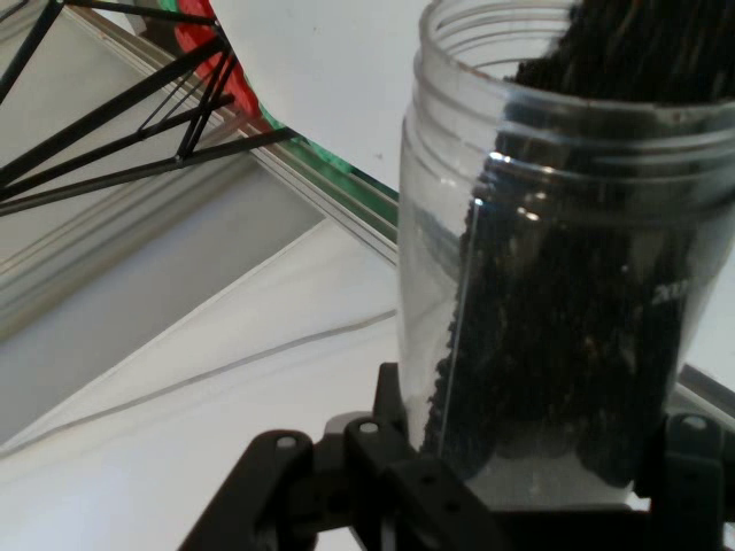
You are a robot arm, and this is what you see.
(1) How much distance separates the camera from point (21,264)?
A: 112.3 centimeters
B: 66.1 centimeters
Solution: A
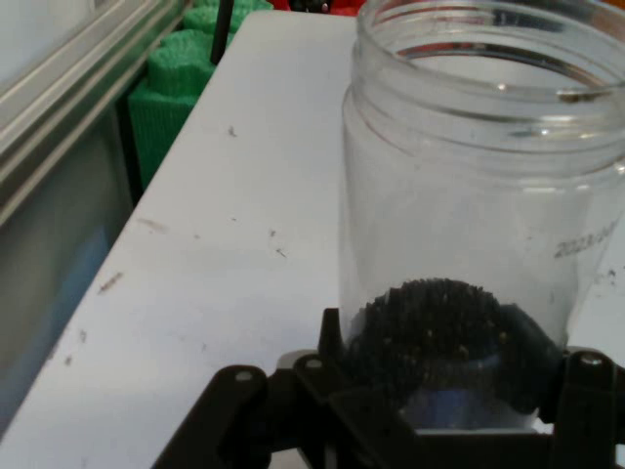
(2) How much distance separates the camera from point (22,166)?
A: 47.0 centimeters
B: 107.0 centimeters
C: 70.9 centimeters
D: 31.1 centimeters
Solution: A
